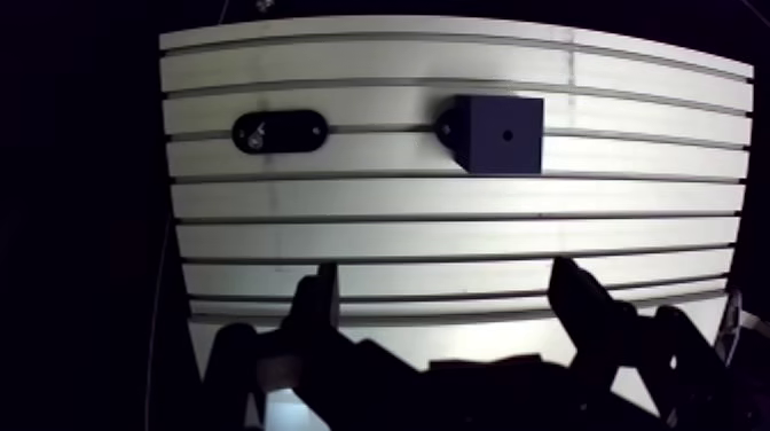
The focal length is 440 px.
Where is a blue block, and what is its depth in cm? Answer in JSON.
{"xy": [503, 149], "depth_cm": 40.1}
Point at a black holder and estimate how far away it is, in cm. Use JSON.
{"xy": [293, 130], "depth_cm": 45.3}
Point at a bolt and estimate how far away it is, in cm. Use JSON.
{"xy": [254, 139], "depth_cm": 42.0}
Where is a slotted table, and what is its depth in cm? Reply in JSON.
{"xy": [458, 235], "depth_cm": 50.0}
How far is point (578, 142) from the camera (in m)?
0.468
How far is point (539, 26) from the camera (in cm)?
43.1
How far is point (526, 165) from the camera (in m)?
0.405
